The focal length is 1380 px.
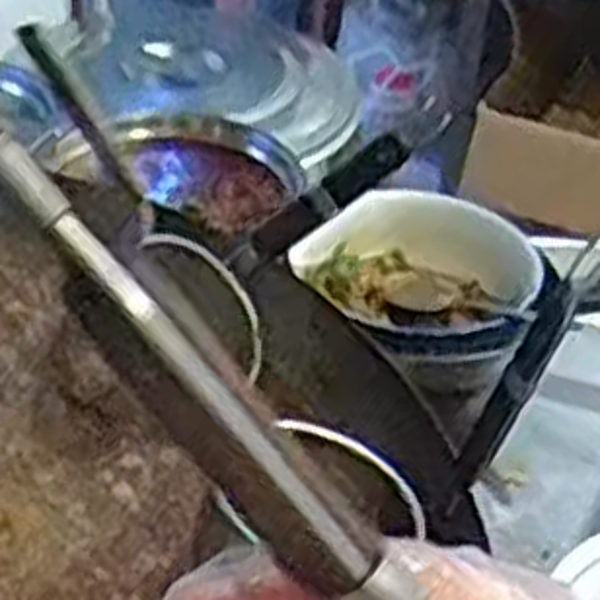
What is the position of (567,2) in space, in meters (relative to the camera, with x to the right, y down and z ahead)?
(0.360, -0.399, 1.909)

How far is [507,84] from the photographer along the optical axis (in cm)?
214.8

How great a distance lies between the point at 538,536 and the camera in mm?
971

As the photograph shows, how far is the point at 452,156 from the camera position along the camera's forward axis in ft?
6.68

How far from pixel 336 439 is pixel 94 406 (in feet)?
0.62

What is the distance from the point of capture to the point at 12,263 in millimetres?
1062

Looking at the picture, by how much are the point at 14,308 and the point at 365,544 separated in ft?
2.73

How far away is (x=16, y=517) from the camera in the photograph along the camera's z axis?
0.86 metres

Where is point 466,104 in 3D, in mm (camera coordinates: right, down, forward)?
(232, -273, 1964)

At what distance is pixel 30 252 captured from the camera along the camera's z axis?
1066 mm

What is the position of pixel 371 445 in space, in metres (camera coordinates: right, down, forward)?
(0.044, 0.090, 0.851)

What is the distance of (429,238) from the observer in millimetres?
1104

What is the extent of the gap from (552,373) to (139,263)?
334 millimetres

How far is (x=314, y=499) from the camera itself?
216 millimetres

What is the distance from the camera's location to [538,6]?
6.380ft

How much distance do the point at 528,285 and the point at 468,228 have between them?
6.4 centimetres

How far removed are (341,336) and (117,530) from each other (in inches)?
8.16
